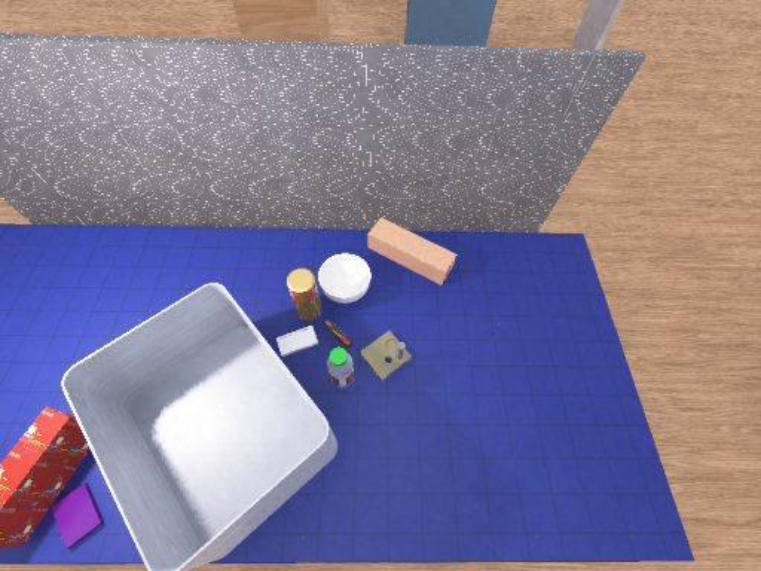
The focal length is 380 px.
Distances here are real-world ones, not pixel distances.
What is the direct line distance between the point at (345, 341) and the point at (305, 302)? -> roughly 11.3 centimeters
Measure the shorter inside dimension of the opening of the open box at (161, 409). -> roughly 25.8 centimeters
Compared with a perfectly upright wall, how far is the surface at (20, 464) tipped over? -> roughly 90 degrees
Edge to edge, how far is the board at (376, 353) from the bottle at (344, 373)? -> roughly 3.2 centimeters
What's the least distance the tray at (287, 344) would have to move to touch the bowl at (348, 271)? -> roughly 6.8 centimeters
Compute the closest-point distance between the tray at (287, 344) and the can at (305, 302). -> roughly 1.3 centimeters
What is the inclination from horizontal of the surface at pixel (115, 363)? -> roughly 90 degrees
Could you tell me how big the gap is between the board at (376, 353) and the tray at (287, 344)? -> roughly 8.9 centimeters
